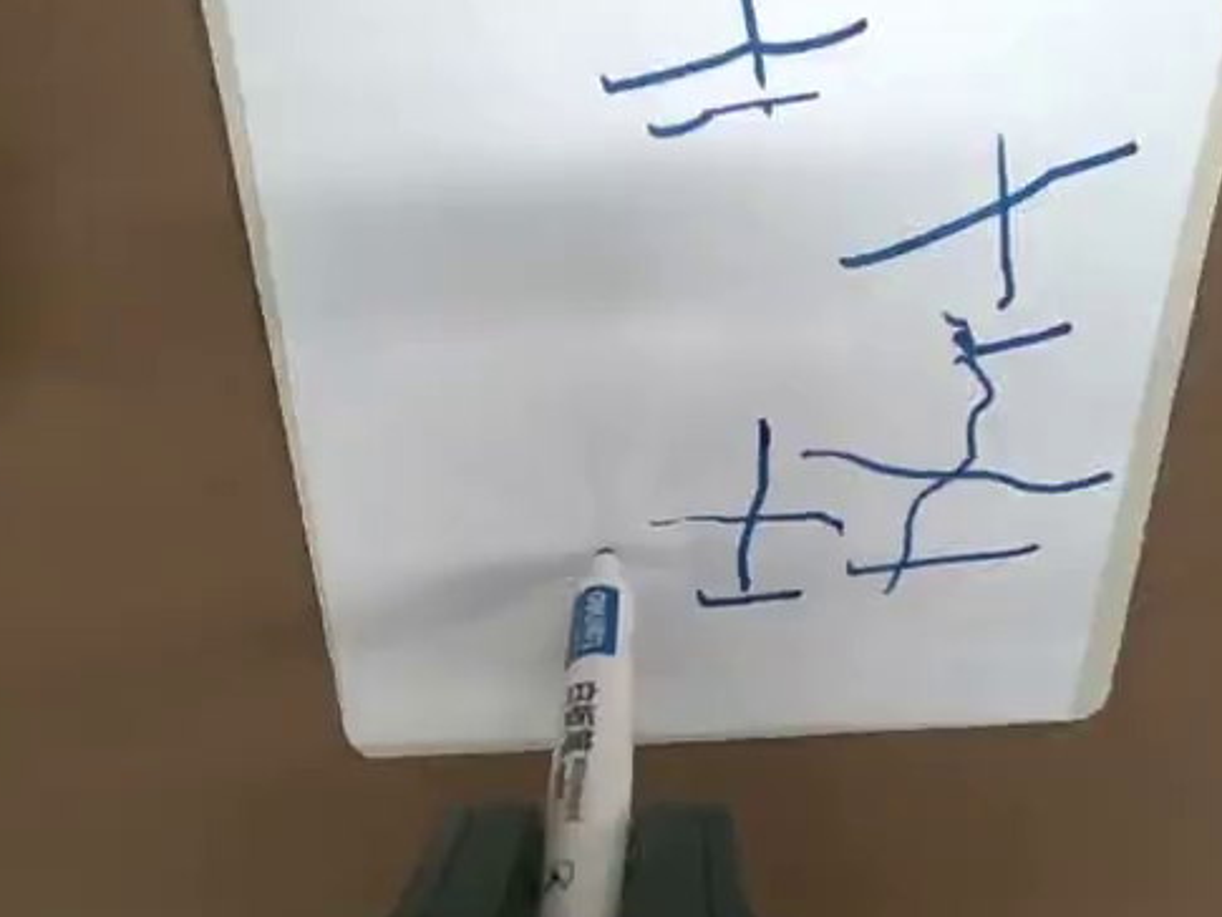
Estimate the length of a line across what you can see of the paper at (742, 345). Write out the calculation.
True span ≈ 22.1 cm
Opposite edges: (270, 345), (1185, 345)
Apparent span = 1185 - 270 = 915 px
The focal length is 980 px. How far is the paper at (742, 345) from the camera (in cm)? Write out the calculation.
Distance = focal length × true span / apparent span = 980 × 22.1 / 915 = 23.7 cm
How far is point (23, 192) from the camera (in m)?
0.211
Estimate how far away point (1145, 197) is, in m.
0.222
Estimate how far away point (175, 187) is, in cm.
21.2
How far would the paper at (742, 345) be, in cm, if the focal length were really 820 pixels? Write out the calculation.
Distance = focal length × true span / apparent span = 820 × 22.1 / 915 = 19.8 cm
